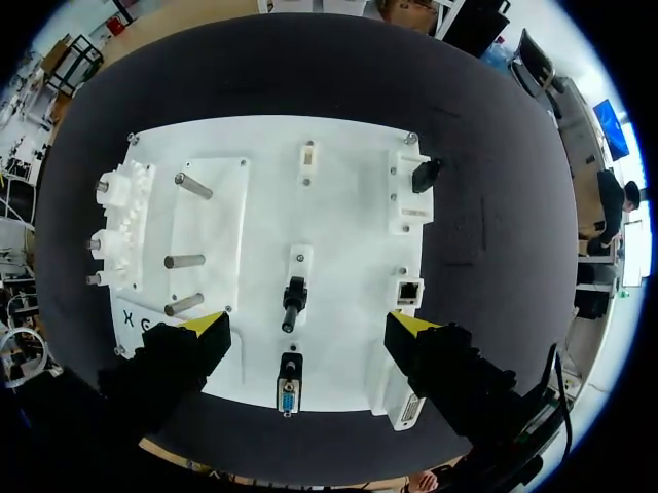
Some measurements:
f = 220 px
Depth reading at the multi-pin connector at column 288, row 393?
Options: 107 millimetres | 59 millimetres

107 millimetres

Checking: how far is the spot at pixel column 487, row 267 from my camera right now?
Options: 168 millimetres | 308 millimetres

168 millimetres

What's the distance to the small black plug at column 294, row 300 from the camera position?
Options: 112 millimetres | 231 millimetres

112 millimetres

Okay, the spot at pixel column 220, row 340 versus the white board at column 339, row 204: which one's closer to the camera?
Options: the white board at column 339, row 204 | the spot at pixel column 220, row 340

the spot at pixel column 220, row 340

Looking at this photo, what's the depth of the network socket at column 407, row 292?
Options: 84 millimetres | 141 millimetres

141 millimetres

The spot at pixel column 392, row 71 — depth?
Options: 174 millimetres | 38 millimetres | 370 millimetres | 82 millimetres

174 millimetres

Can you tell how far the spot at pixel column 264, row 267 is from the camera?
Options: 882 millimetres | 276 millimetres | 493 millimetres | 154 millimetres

154 millimetres

